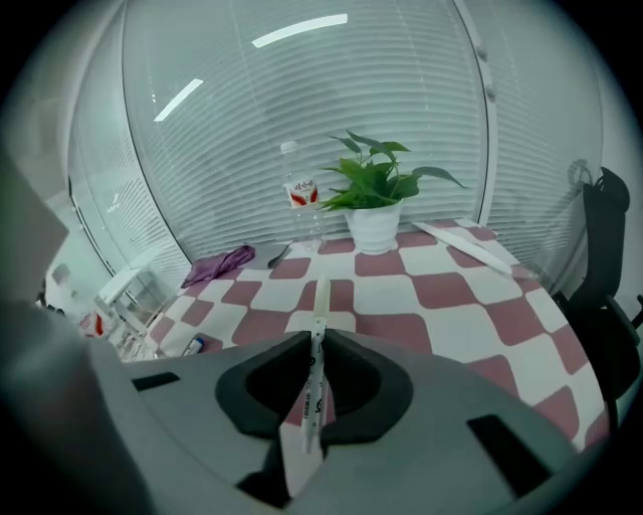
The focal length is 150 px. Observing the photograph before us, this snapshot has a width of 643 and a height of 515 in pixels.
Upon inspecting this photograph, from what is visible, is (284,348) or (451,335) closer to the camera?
(284,348)

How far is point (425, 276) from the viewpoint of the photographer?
0.21 metres

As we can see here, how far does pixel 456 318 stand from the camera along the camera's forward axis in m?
0.14

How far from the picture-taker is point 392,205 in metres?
0.21

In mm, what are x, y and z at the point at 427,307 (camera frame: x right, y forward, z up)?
(137, 166, -67)

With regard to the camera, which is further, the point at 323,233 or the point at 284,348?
the point at 323,233

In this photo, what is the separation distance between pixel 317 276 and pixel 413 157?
34.1cm

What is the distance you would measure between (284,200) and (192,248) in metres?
0.49

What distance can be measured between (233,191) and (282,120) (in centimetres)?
23.6

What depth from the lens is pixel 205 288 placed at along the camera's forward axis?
0.32m

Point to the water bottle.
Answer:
[301,192]

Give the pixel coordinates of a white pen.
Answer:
(310, 395)

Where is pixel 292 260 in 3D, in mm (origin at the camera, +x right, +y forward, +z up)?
(-63, 336, -11)

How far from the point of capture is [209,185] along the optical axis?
0.38 metres

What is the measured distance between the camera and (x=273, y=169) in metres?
0.34

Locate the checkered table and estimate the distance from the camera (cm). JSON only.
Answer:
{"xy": [441, 332], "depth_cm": 13.4}

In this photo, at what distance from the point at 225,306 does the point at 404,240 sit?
383 mm

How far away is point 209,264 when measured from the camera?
15.01 inches

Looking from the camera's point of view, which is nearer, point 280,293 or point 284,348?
point 284,348

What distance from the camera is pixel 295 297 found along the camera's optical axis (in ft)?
0.79
